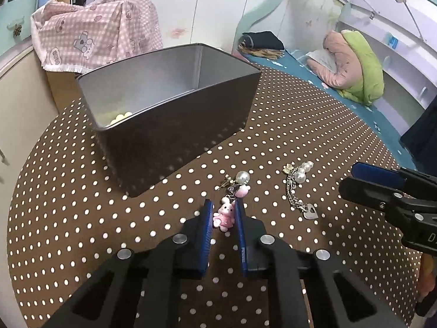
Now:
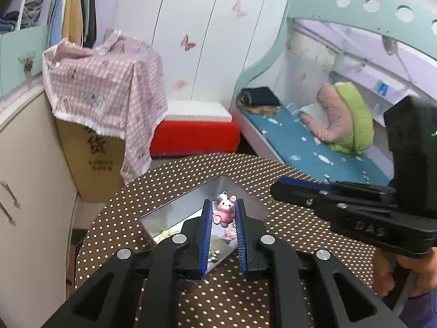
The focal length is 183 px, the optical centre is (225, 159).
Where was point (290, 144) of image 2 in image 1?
hidden
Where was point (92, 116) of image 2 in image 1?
[81, 61]
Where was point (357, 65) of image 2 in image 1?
[365, 18]
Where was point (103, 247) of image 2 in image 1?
[50, 147]
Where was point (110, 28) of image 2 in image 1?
out of view
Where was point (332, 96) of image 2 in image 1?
[339, 42]
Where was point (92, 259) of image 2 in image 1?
[36, 163]
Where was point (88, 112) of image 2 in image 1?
[77, 58]
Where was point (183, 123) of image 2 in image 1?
hidden
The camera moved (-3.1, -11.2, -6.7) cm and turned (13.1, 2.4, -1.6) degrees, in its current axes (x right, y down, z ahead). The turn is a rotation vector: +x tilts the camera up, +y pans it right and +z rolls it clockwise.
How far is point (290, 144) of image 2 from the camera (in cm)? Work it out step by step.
In image 1: hidden, so can't triangulate
Estimated depth: about 119.5 cm
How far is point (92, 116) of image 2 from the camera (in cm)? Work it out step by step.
In image 1: (81, 61)
Lens distortion: too large to triangulate
Estimated depth: about 59.3 cm
